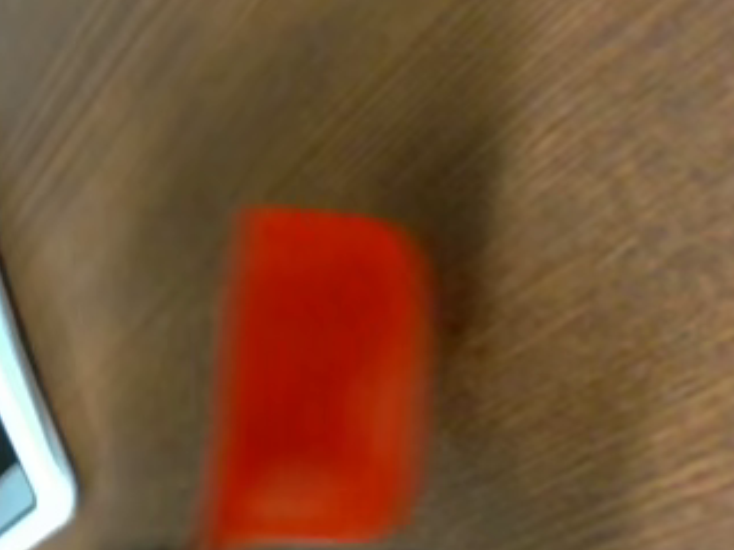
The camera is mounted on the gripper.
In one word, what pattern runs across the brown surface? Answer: Woodgrain
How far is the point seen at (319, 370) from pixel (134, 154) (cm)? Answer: 14 cm
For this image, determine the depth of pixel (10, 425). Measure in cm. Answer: 24 cm
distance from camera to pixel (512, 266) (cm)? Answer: 15 cm
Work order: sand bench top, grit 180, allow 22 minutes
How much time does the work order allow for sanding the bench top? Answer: 22 minutes
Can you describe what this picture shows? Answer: A blurry, bright red, roughly rectangular object is seen close up against a brown wood-grain surface, with the corner of a white-edged object at the left.
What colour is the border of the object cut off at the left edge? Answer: White
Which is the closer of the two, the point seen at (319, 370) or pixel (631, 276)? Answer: the point seen at (319, 370)
